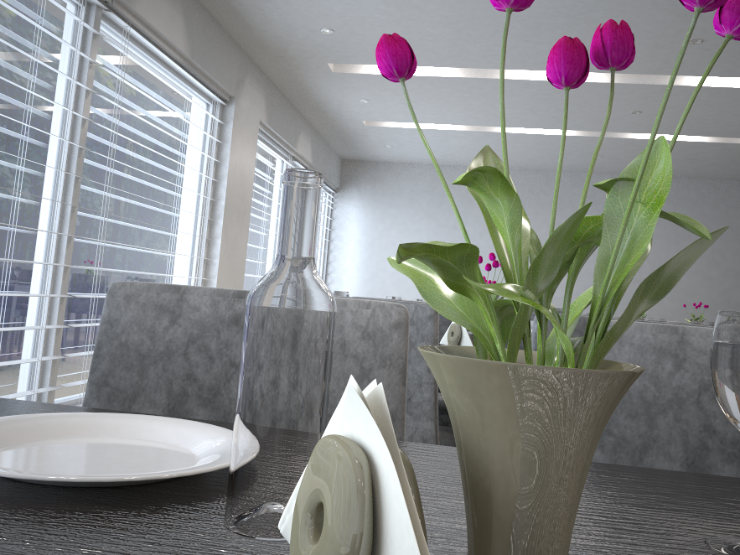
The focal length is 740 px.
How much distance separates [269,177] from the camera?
6908mm

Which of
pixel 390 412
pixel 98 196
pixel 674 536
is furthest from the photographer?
pixel 98 196

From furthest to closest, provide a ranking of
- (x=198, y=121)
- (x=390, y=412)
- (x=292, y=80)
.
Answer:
1. (x=292, y=80)
2. (x=198, y=121)
3. (x=390, y=412)

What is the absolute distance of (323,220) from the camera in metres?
9.50

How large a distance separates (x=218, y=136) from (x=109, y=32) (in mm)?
1537

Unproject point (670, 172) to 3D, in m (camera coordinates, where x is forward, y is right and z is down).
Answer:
(0.25, 0.10, -0.04)

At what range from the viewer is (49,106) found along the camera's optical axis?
3340 mm

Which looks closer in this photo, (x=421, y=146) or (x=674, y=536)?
(x=674, y=536)

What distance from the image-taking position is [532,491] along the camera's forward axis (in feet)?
0.88

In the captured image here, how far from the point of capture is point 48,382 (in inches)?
136

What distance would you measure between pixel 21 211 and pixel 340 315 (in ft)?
9.13

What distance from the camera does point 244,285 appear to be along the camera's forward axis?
6.44m

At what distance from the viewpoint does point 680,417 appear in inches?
31.9

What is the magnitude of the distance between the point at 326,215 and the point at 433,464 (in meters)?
8.95

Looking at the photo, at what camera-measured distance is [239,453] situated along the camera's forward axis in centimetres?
41

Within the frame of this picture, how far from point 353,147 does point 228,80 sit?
3.70m

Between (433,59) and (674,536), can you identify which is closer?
(674,536)

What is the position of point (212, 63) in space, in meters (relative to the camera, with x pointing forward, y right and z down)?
(4.79, -1.04, -1.41)

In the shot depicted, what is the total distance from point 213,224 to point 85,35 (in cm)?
197

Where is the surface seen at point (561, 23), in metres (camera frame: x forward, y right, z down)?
(4.39, 1.16, -1.54)

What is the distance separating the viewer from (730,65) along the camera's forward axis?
16.0 ft

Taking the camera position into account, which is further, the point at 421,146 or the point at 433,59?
the point at 421,146

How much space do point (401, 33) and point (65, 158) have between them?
2347 millimetres
